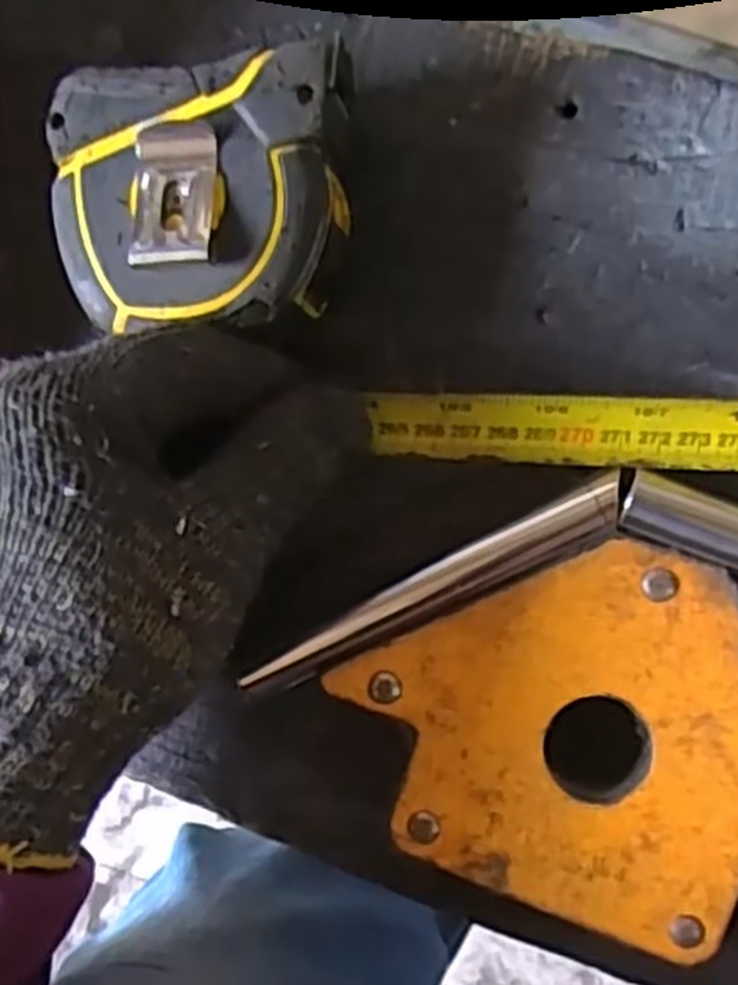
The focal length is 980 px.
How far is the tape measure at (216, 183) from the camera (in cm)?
27.5
